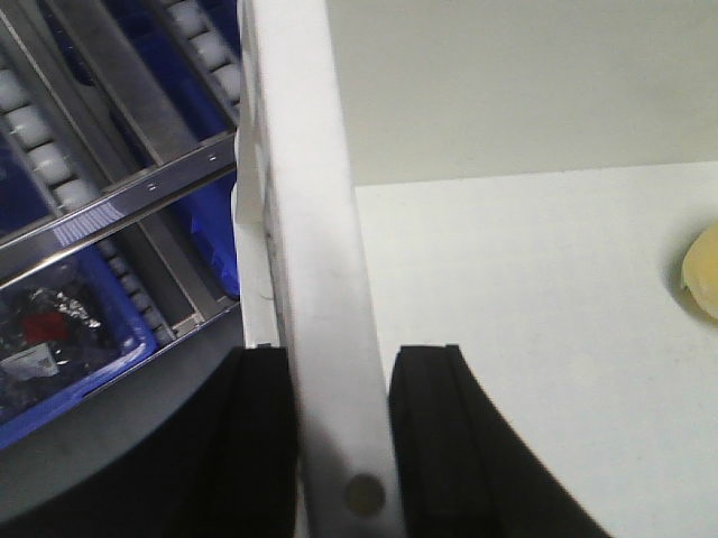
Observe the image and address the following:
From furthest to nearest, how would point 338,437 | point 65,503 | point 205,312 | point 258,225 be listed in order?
point 205,312, point 258,225, point 338,437, point 65,503

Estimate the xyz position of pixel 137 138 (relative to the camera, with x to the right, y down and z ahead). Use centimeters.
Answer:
(-16.4, -8.4, 43.7)

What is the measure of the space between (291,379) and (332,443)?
0.51 inches

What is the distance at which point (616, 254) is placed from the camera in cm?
37.6

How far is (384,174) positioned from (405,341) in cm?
10.5

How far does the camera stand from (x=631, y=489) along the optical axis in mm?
330

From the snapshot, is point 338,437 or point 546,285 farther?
point 546,285

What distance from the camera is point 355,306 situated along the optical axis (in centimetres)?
9.6

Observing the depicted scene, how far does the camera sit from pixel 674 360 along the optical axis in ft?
1.18

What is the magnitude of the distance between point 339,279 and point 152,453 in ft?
0.13

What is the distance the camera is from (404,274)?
1.142 feet

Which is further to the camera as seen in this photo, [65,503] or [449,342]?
[449,342]

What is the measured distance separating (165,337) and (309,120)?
33.29 inches

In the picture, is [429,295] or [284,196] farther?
[429,295]

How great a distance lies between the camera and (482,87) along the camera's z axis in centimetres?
26.9

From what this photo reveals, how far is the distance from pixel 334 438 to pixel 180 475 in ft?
0.08

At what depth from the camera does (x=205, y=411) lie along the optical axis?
0.277 ft

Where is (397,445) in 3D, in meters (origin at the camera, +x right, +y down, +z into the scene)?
(0.008, 0.031, 0.085)

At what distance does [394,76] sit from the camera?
25.4 centimetres

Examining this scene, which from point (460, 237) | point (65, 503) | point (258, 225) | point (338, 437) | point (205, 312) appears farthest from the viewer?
point (205, 312)

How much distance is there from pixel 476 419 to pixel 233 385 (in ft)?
0.13

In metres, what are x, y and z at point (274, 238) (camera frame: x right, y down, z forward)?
(-0.014, -0.001, 0.107)

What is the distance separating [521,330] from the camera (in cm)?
34.8
